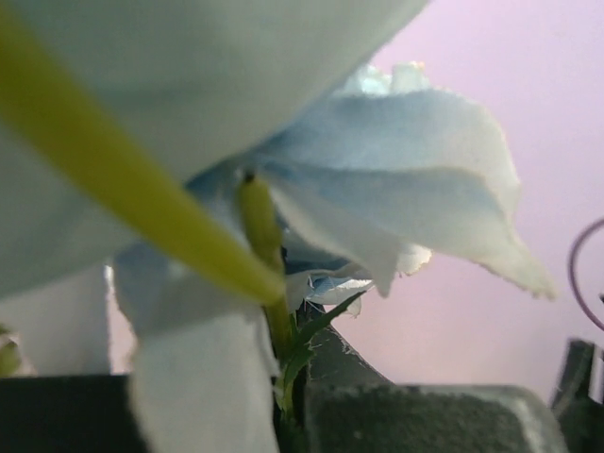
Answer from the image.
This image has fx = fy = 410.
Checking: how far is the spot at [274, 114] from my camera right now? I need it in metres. 0.073
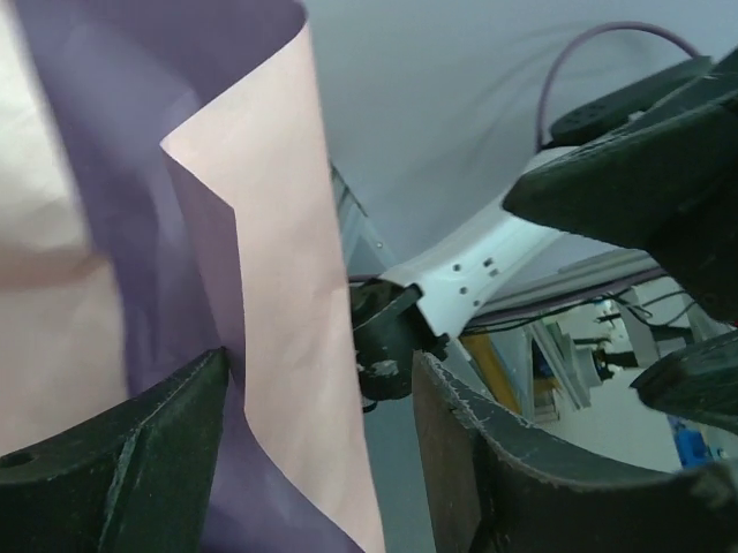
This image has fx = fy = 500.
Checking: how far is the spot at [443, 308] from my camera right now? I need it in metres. 0.379
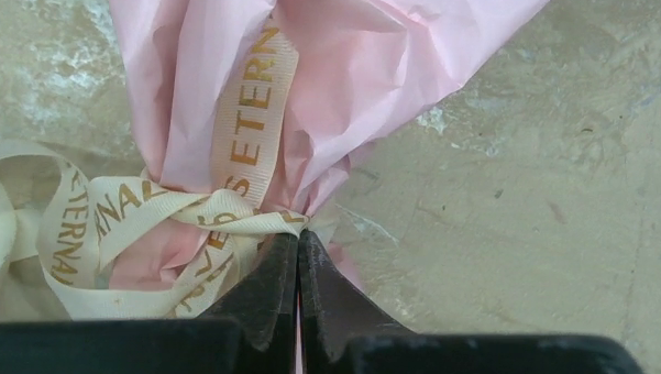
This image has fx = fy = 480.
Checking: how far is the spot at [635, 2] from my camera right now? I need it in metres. 0.262
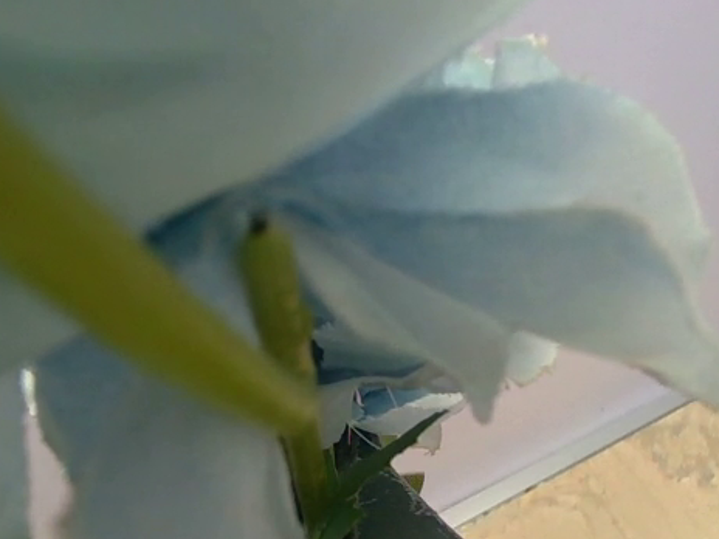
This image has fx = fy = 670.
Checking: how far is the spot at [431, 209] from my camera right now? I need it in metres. 0.079
